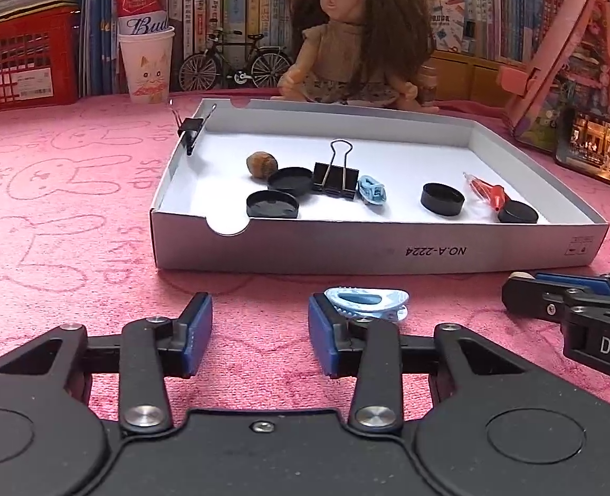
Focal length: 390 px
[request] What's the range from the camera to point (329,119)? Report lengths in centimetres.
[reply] approx. 38.1 cm
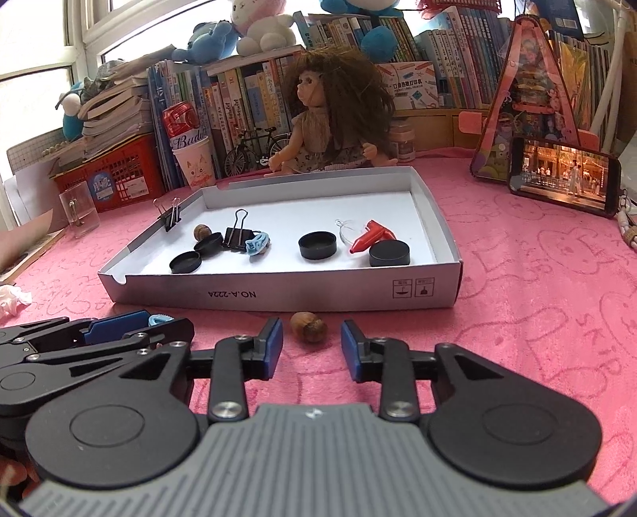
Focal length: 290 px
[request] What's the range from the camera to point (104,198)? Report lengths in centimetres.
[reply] approx. 61.3 cm
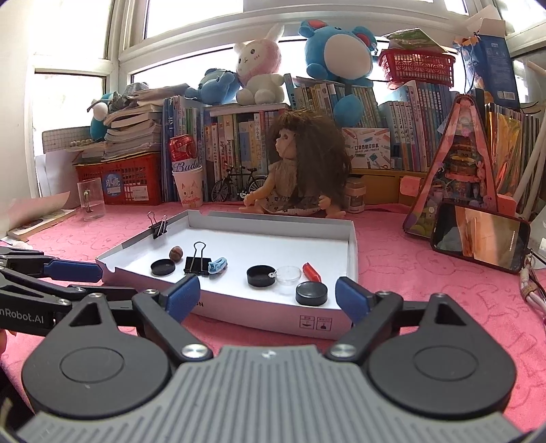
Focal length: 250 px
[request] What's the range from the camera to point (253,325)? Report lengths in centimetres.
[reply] approx. 21.0 cm
